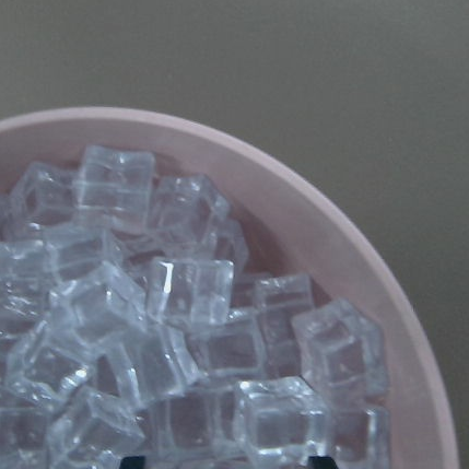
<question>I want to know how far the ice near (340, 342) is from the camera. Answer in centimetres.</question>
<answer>15.6 centimeters.</answer>
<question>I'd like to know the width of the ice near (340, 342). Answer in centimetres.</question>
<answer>2.5 centimeters.</answer>
